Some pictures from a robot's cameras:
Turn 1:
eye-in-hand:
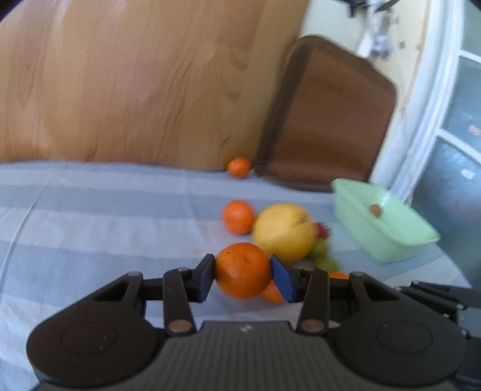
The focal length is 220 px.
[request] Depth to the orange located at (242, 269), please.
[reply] Around 5.1 inches.
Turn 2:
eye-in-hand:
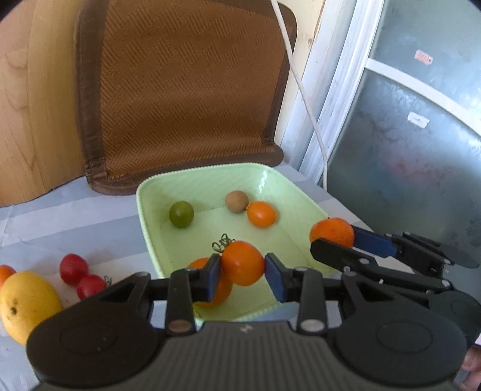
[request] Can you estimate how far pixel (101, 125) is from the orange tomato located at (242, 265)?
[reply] Roughly 11.5 inches.
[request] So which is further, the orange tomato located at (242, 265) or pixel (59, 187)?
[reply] Pixel (59, 187), by depth.
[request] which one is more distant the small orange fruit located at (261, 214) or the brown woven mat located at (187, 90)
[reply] Looks like the brown woven mat.
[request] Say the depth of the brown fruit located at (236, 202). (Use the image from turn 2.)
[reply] Looks like 10.5 inches.
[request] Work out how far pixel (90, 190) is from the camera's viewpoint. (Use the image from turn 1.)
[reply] Its depth is about 9.8 inches.
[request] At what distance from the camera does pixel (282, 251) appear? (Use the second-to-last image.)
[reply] 8.1 inches from the camera.
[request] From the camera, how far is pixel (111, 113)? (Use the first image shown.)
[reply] Roughly 11.4 inches.
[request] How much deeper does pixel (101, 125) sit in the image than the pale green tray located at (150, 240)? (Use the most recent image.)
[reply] Pixel (101, 125) is 4.1 inches farther back.
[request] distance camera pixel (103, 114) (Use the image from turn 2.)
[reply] I'd say 10.0 inches.
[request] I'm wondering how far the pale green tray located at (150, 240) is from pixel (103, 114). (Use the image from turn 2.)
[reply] I'd say 9.0 inches.
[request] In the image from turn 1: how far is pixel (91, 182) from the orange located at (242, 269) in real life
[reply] About 10.6 inches, straight-line.
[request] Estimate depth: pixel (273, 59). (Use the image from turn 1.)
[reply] I'd estimate 12.9 inches.
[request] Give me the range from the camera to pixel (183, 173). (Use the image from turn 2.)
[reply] Somewhere near 9.4 inches.
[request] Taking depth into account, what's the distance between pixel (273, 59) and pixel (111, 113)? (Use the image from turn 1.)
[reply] Close to 11.3 inches.
